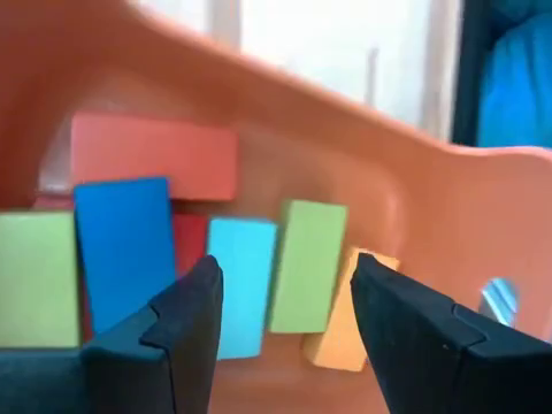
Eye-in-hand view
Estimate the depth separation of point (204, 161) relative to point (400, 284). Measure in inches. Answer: 2.3
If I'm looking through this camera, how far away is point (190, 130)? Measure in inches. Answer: 5.6
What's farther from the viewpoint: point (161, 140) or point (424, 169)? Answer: point (424, 169)
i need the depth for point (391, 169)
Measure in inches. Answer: 7.6
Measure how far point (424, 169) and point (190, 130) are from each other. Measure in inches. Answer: 4.4
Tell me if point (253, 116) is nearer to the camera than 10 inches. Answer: yes
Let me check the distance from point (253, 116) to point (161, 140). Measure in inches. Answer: 1.6
